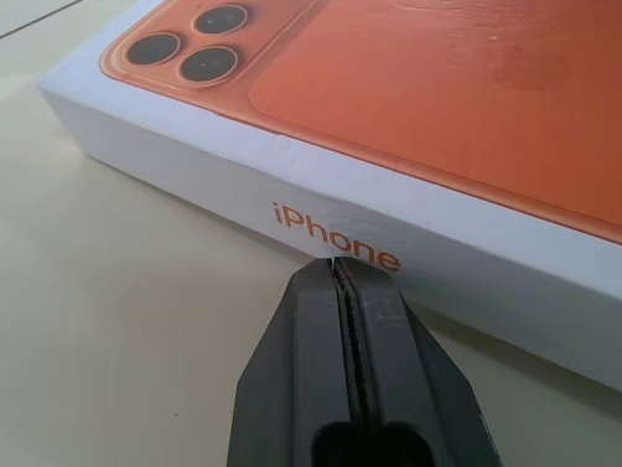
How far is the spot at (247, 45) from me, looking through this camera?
11.9 centimetres
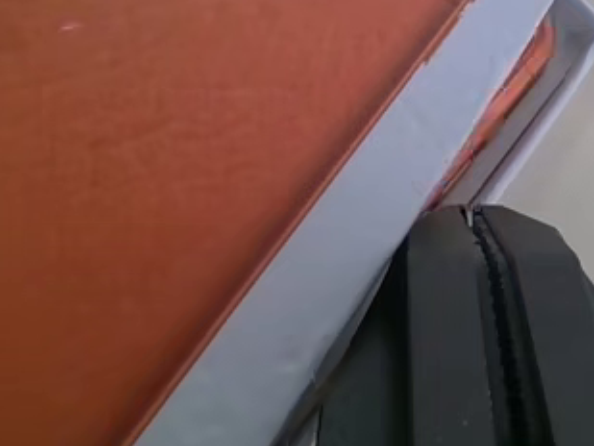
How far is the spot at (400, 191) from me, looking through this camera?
8.2 centimetres
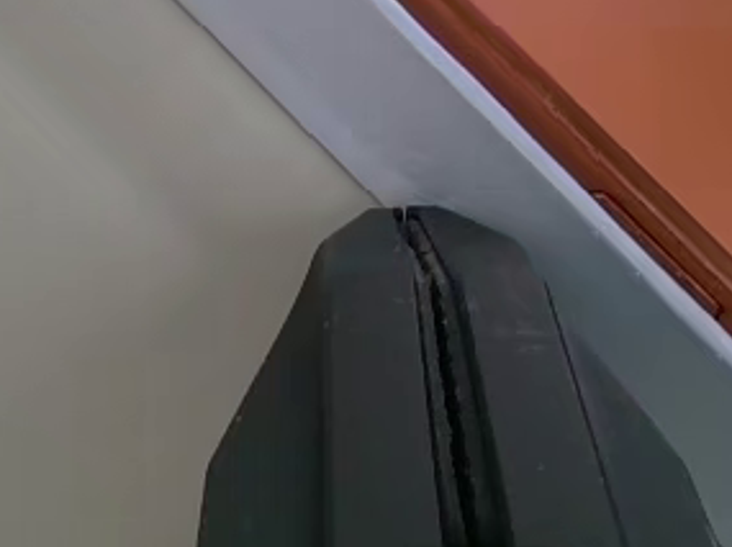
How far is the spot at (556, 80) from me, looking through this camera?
9.5 centimetres
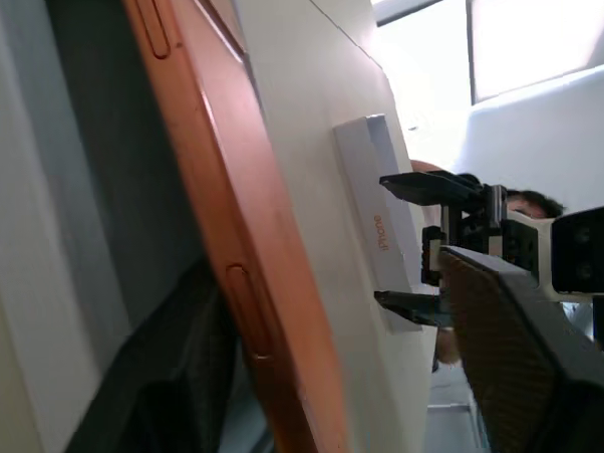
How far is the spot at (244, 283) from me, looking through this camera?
6.9 centimetres
